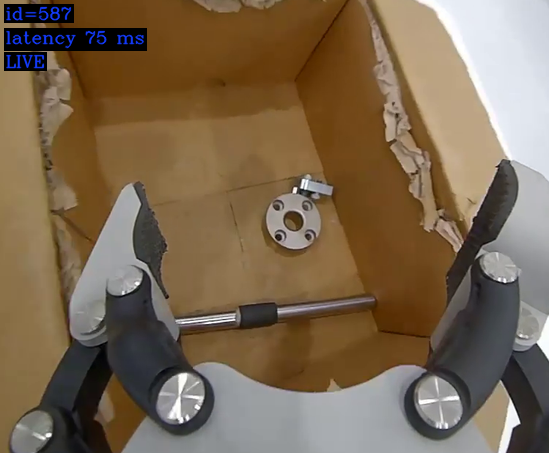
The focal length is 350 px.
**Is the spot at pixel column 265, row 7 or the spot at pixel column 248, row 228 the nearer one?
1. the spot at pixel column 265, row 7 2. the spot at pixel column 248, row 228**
1.

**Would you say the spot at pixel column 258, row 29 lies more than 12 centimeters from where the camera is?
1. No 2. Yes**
2.

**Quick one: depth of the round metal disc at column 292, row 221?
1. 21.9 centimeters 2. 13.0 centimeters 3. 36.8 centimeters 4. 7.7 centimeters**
3.

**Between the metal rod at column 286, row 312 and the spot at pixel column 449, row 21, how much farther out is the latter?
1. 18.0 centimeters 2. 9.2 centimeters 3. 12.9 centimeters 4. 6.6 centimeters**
1.

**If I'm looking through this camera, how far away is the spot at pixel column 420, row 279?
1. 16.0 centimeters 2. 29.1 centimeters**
2.

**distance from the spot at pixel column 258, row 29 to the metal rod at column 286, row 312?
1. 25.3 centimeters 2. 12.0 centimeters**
1.

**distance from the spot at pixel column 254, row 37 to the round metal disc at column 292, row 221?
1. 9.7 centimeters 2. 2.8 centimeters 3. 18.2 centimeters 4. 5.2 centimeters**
3.

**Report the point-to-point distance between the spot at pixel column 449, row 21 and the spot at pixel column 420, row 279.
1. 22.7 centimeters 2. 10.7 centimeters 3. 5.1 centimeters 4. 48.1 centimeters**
4.

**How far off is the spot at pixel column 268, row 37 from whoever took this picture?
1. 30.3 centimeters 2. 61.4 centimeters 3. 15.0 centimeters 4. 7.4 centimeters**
1.

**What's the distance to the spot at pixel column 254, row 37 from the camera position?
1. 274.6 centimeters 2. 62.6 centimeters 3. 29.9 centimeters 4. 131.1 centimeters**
3.

